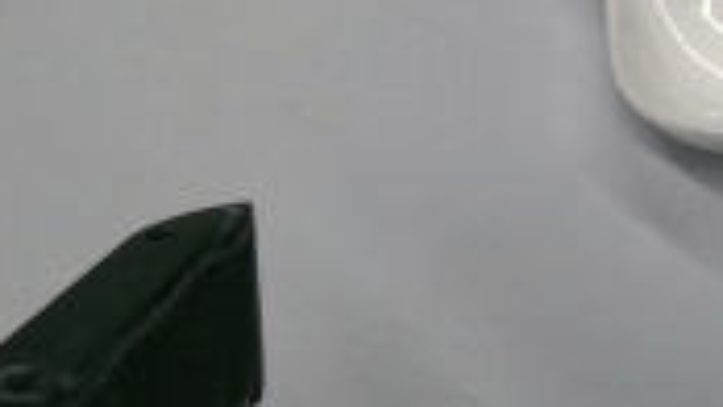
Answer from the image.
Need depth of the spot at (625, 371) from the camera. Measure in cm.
13.9 cm

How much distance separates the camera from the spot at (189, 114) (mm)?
197 mm

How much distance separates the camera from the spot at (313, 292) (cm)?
16.1 cm

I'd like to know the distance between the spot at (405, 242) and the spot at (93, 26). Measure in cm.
10.3 cm

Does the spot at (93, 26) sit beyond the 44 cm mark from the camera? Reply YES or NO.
NO

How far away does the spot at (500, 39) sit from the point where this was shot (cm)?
19.8 cm

